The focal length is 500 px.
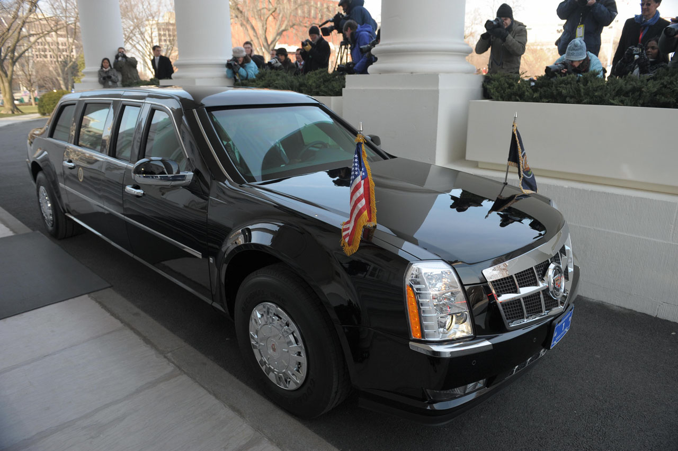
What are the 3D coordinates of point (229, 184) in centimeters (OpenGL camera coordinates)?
(-68, 26, -312)

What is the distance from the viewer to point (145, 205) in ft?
12.2

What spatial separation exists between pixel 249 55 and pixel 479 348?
9577 millimetres

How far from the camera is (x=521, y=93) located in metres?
5.46

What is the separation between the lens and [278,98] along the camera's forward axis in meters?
4.02

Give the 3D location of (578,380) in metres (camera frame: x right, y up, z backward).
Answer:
(1.58, -1.03, -3.30)

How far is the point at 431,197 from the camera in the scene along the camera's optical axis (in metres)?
3.06

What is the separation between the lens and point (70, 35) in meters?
49.2

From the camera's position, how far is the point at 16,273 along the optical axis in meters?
4.80

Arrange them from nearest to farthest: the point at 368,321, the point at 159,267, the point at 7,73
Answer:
1. the point at 368,321
2. the point at 159,267
3. the point at 7,73

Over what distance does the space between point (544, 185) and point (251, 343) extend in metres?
3.34

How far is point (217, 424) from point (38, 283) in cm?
281

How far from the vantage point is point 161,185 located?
3.43 m

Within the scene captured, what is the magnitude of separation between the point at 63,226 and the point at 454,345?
4.89 meters

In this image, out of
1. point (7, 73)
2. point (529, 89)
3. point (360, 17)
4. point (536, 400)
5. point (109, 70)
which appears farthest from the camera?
point (7, 73)

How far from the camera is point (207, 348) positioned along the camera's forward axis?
3.59m

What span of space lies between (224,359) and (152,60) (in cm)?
1277

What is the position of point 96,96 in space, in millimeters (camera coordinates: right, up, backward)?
(-2275, 1216, -4691)

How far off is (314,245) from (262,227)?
40 centimetres

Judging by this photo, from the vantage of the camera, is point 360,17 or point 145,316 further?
point 360,17

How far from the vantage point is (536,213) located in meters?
3.03

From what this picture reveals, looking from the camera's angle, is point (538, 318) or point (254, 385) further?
point (254, 385)

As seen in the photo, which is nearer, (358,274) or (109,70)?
(358,274)
